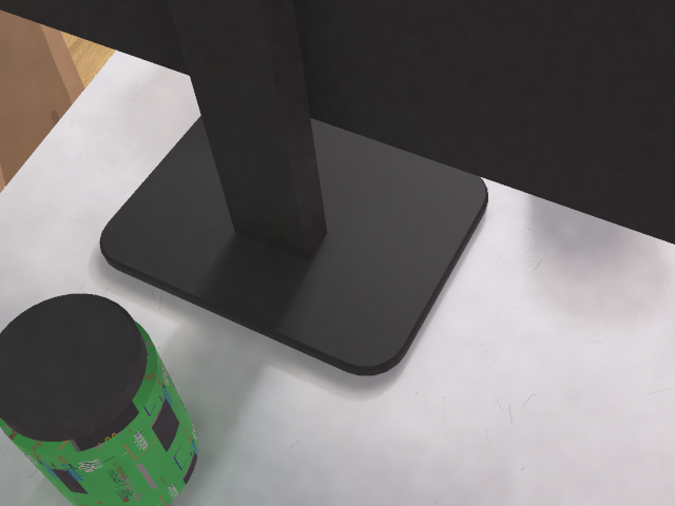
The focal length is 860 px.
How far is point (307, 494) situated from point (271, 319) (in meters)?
0.108

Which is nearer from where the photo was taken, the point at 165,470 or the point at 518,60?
the point at 518,60

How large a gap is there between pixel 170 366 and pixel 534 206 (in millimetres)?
256

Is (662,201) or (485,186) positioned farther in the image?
(485,186)

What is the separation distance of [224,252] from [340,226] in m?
0.076

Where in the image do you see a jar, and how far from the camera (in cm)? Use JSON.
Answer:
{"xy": [91, 403], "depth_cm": 37.4}

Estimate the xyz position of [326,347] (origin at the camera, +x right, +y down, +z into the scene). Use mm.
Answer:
(-6, 55, 504)

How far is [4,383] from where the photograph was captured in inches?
15.09

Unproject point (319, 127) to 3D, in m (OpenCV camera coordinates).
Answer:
(-0.013, -0.090, 0.610)

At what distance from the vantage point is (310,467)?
47.1 cm

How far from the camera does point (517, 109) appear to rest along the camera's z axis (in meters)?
0.389

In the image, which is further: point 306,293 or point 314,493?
point 306,293

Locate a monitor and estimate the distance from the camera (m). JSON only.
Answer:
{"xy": [468, 96], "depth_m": 0.398}

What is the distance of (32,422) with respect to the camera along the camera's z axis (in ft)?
1.216

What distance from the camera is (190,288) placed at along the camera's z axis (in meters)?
0.536

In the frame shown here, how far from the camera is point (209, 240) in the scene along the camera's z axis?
0.557 meters

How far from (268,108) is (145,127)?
0.227 meters

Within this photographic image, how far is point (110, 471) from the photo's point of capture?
15.96 inches

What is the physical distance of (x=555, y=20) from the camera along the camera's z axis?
342mm
